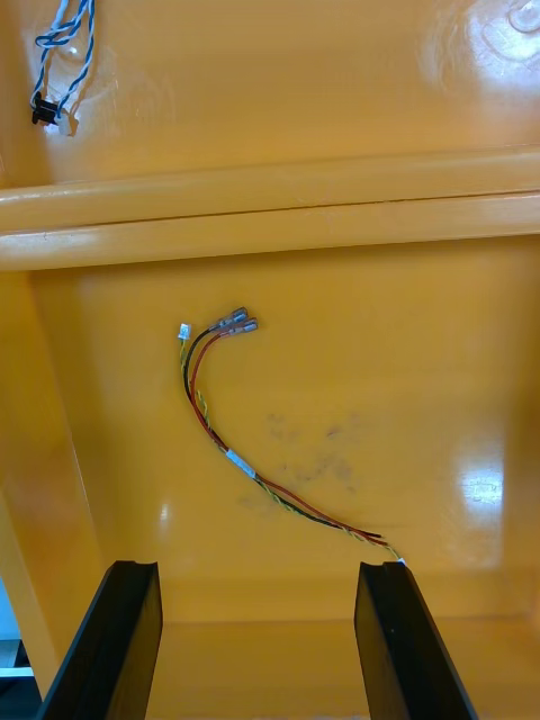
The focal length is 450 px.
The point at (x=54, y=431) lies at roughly 10.3 in from the camera.
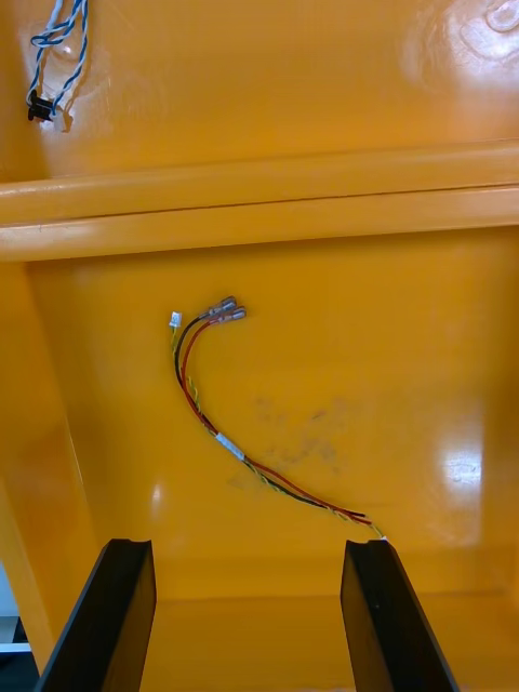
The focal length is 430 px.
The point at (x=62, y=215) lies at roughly 6.6 in from the camera.
